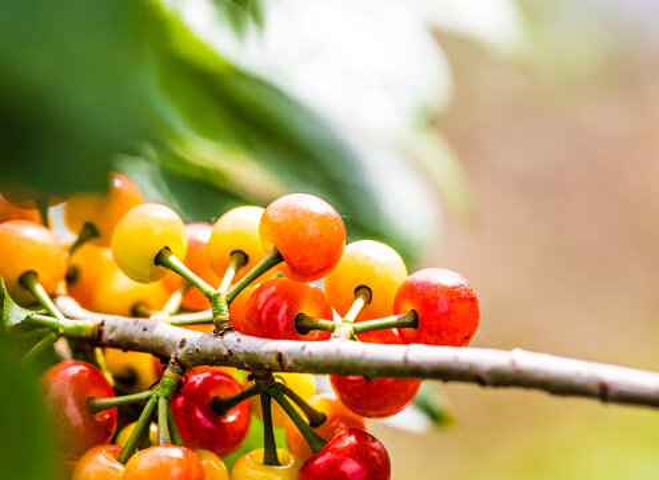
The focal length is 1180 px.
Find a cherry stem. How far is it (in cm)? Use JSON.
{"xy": [151, 407], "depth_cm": 19.9}
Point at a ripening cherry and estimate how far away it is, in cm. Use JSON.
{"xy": [371, 276], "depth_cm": 21.7}
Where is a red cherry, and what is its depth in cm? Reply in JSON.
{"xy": [75, 407], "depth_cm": 20.4}
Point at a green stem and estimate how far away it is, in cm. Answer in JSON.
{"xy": [298, 422], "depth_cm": 20.9}
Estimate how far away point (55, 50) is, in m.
0.142
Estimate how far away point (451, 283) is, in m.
0.207
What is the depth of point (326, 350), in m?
0.176
